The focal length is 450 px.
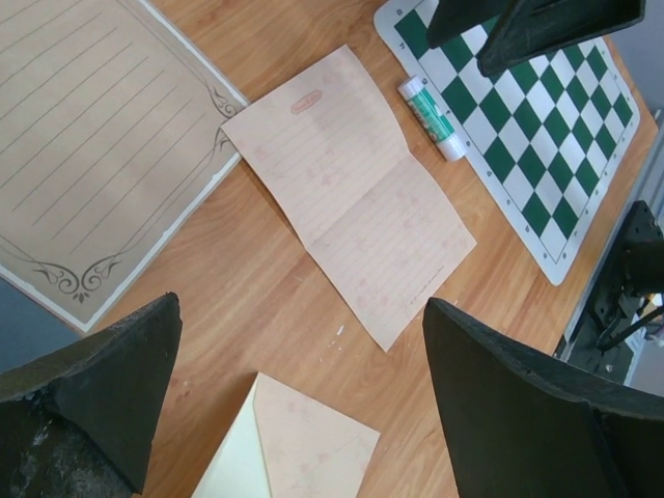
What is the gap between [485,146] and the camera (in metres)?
0.45

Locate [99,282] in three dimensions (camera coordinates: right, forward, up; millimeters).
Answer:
(-134, 250, -19)

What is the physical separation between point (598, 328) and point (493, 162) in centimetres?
23.6

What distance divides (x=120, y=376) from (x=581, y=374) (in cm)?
9.8

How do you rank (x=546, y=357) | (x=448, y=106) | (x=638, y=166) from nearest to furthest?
(x=546, y=357), (x=448, y=106), (x=638, y=166)

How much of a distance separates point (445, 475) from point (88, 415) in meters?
0.36

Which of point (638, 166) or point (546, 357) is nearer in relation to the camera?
point (546, 357)

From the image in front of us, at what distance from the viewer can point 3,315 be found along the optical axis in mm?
224

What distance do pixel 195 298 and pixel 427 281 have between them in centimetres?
20.0

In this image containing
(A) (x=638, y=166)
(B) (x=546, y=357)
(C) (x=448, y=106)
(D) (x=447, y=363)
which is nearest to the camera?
(B) (x=546, y=357)

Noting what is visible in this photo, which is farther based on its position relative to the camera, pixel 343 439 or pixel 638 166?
pixel 638 166

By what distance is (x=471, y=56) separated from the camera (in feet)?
1.51

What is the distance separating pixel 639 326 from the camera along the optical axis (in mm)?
528

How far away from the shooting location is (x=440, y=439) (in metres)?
0.38

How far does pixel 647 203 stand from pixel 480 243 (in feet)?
1.14

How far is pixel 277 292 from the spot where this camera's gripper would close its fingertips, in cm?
16.7

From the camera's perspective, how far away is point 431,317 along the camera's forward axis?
0.469 ft

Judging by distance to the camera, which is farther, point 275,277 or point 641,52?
point 641,52

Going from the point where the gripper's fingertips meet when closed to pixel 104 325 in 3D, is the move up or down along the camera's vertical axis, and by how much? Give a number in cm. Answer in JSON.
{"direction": "down", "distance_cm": 2.5}

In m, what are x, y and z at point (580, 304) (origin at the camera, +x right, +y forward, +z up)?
(0.277, 0.514, -0.062)

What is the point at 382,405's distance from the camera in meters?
0.35

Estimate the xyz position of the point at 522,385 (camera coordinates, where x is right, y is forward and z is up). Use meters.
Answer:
(0.036, 0.086, -0.026)

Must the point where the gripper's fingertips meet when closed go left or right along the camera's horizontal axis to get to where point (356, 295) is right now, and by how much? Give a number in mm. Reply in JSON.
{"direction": "right", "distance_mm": 29}

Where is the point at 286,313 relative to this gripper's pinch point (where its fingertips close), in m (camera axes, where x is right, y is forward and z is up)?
(-0.022, 0.166, -0.027)

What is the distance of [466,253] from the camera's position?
0.42 meters

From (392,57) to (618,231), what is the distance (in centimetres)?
37.9

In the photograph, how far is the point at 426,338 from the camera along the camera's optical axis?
149 millimetres
